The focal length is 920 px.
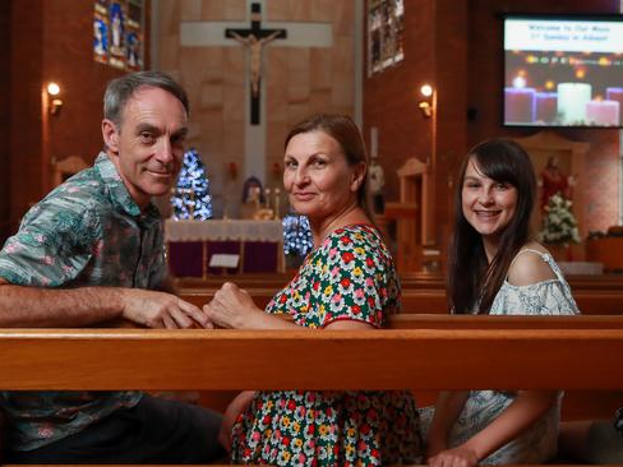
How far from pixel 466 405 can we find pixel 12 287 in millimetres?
1042

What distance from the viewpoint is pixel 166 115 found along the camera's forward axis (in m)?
2.06

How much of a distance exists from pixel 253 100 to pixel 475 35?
180 inches

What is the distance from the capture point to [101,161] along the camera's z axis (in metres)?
2.08

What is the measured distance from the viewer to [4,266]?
1818 mm

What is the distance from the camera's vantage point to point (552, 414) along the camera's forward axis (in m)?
2.10

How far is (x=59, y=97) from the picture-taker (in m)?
14.0

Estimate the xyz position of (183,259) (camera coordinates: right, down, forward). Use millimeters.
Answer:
(-1577, 322, 11430)

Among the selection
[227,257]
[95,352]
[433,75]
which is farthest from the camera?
[433,75]

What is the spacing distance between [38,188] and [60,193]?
12.3m

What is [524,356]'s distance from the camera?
1.38 metres

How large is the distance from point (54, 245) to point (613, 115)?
13149 mm

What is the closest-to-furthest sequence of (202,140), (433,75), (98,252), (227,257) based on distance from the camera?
(98,252) → (227,257) → (433,75) → (202,140)

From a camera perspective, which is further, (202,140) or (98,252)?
(202,140)

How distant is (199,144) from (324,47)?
293 centimetres

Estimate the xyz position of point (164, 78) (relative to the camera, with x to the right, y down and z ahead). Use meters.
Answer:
(-0.33, -0.35, 2.07)

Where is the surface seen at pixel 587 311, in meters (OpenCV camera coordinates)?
(0.94, 0.27, 3.10)

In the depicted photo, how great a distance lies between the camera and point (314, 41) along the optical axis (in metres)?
17.1

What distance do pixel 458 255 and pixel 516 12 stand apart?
12412mm

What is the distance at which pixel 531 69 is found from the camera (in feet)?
45.7

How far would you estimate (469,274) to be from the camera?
7.96ft

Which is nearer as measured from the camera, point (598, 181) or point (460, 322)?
point (460, 322)

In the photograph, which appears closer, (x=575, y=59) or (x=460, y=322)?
(x=460, y=322)
